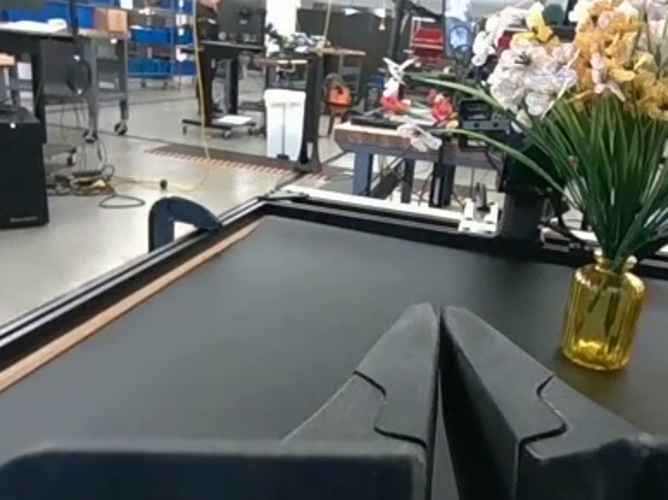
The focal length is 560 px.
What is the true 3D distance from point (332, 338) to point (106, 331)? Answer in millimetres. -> 192 mm.
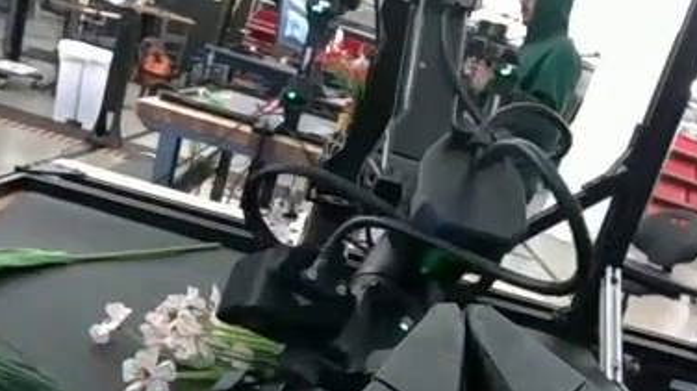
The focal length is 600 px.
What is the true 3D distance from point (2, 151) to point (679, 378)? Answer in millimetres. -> 3870 mm.
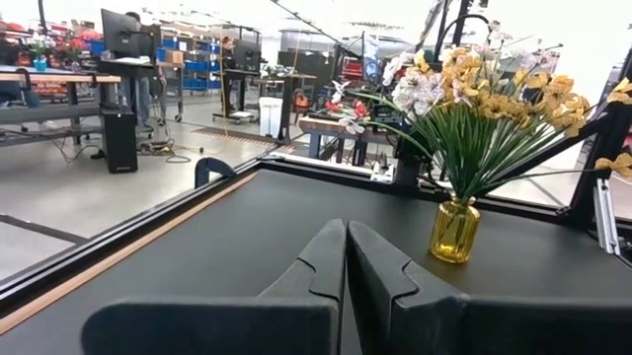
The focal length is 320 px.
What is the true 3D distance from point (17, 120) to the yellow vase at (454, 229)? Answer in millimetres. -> 3718 mm.
